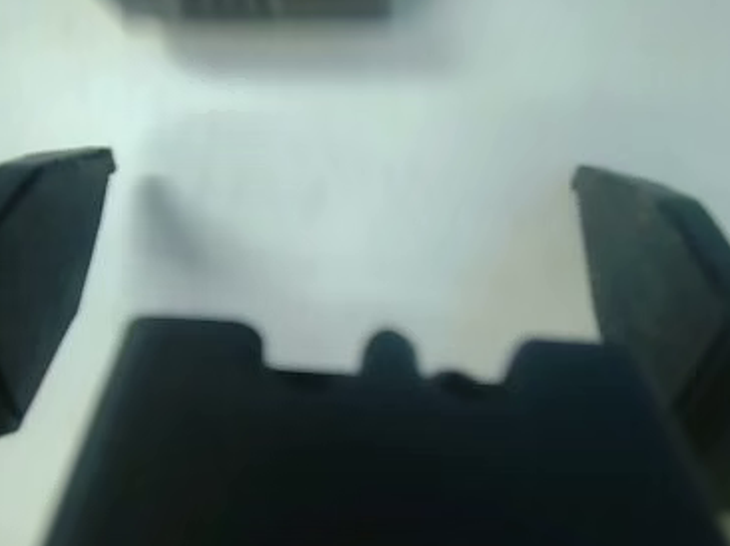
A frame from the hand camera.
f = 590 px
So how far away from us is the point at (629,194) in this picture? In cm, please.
9.4 cm
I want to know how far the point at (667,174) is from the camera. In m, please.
0.113 m
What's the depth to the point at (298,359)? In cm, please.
12.5 cm
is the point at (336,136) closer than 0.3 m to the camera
yep
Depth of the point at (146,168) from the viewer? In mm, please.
128 mm
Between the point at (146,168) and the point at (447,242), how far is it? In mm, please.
68 mm
